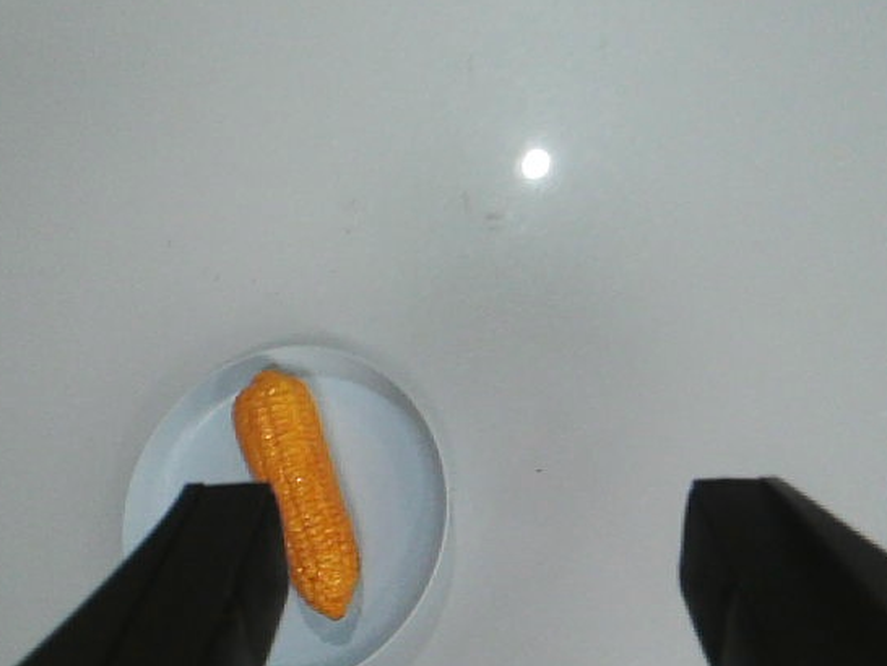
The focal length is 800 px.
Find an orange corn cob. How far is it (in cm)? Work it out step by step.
Location: (280, 434)
Edge pixels: (261, 373), (336, 618)
Span in pixels = √((336 − 261)² + (618 − 373)²) = 256 px
Physical span ≈ 13.5 cm
Depth = focal length × physical span ÷ span in pixels = 800 × 13.5 ÷ 256 = 42.2 cm
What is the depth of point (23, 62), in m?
0.560
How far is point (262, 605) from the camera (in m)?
0.101
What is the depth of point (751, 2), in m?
0.510
